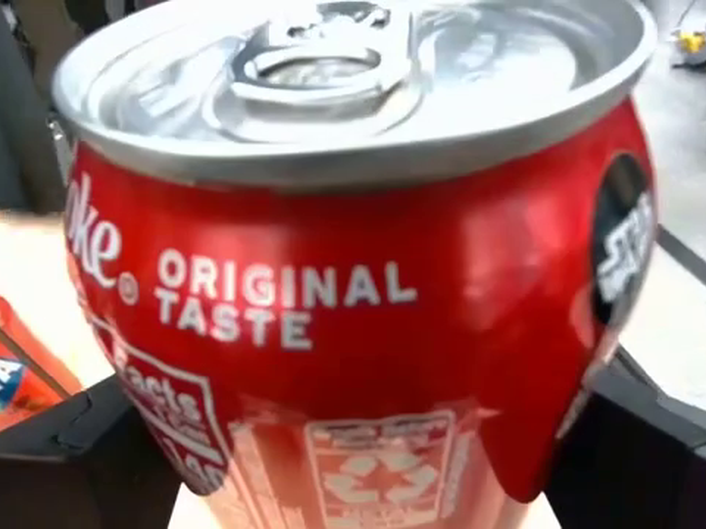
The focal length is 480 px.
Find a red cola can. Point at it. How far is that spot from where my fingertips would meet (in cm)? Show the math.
Where the fingertips would meet: at (358, 348), depth ≈ 10.9 cm
Red cola can: at (361, 218), depth ≈ 4.8 cm
Forward = object depth − fingertip depth = 4.8 − 10.9 = -6.1 cm
Right of the fingertips ≈ -0.6 cm
Down from the fingertips ≈ -2.3 cm
Total distance = √(forward² + right² + down²) = √((-6.1)² + (-0.6)² + (-2.3)²) = 6.5 cm
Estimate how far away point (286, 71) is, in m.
0.065
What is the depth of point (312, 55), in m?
0.066
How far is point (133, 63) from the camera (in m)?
0.069
